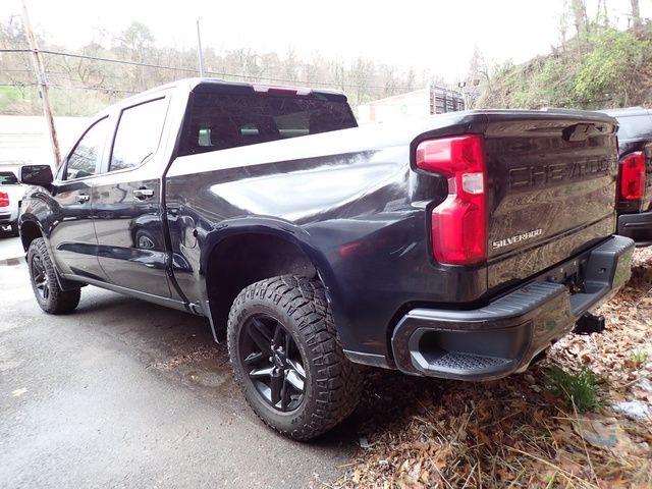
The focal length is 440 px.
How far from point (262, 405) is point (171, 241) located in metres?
1.14

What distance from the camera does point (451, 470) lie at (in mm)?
1858

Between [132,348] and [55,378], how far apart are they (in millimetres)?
579

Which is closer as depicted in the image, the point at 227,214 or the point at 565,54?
the point at 227,214

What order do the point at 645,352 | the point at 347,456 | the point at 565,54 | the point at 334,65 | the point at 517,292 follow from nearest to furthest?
the point at 517,292 < the point at 347,456 < the point at 645,352 < the point at 565,54 < the point at 334,65

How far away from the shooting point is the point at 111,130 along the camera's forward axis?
3434 mm

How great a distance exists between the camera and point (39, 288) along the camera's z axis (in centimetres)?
475

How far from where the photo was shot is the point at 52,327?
422cm

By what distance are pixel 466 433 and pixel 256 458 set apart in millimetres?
1033

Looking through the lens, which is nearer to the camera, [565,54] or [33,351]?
[33,351]

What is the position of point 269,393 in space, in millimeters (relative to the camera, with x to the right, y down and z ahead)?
(-309, 815, 2404)

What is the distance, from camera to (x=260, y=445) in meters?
2.32

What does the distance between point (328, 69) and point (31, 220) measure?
3387 centimetres

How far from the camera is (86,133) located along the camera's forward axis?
3.81 metres

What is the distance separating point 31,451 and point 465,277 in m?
2.45

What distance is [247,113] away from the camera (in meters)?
3.19

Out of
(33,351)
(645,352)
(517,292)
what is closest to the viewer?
(517,292)

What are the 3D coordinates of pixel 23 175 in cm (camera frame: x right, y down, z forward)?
(-254, -58, 371)

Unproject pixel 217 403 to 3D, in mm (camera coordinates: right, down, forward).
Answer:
(-673, 989, 2732)

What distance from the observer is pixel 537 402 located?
2248 millimetres

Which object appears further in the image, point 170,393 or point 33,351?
point 33,351

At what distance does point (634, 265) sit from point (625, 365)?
2.00 metres

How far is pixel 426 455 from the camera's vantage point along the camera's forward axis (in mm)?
1986
